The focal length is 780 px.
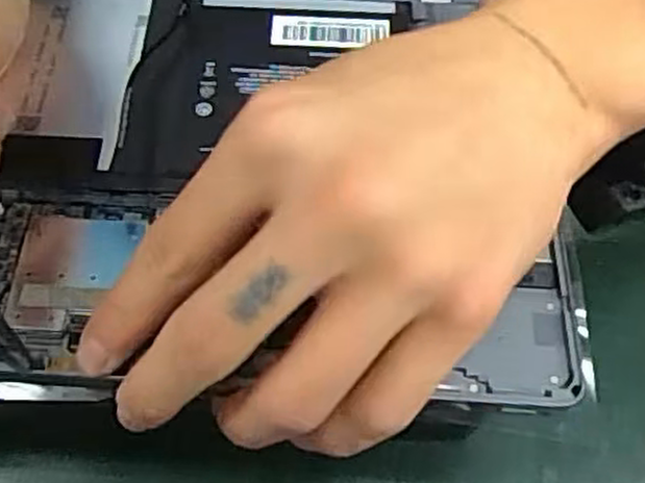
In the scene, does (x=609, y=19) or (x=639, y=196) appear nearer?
(x=609, y=19)

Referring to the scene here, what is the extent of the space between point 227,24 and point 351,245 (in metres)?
0.15

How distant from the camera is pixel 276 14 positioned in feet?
0.95

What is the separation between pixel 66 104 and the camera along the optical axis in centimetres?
26.7

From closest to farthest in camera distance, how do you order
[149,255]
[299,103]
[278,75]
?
1. [299,103]
2. [149,255]
3. [278,75]

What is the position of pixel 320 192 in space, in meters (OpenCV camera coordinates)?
(-0.001, -0.011, 0.174)

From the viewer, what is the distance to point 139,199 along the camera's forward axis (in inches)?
9.80

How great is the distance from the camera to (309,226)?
0.17 m

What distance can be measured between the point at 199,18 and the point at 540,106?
14.2cm

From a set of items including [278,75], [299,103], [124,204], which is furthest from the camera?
[278,75]

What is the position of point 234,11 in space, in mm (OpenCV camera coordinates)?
(-34, -88, 292)

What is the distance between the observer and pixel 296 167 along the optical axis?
0.18 m

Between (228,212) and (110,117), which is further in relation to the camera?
(110,117)

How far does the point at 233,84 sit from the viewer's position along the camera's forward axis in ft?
0.90

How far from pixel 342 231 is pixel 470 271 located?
0.116 feet

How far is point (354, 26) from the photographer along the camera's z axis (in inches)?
11.29

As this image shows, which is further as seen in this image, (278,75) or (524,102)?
(278,75)

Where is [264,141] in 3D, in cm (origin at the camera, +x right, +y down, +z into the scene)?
(-1.4, -2.3, 17.8)

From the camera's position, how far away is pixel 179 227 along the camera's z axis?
19.7cm

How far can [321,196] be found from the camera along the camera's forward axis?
0.570 feet

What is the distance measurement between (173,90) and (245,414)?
12.6cm

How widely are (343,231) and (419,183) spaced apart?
0.069ft

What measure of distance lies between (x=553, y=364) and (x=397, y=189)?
8.3cm
